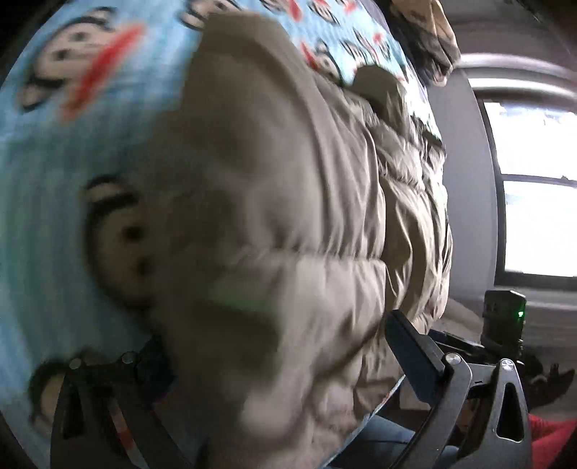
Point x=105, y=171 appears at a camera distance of 64 millimeters.
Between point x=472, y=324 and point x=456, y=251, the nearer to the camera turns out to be point x=472, y=324.
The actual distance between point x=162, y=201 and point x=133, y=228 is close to 17 millimeters.
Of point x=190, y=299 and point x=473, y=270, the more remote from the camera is point x=473, y=270.
